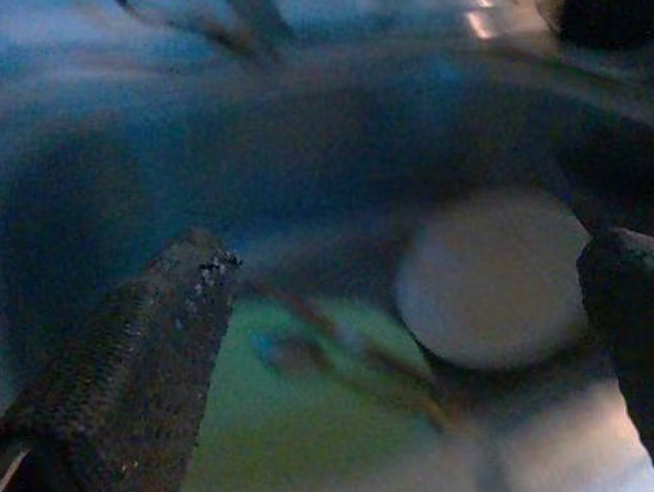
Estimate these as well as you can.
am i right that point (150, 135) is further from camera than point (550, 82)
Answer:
no
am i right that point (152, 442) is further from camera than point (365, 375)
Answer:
no
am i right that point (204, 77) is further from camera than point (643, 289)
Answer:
yes
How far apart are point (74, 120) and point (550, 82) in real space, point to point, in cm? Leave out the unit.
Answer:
42.4
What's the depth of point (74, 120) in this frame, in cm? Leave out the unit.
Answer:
40.8
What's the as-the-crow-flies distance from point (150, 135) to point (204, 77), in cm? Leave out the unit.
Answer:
7.9
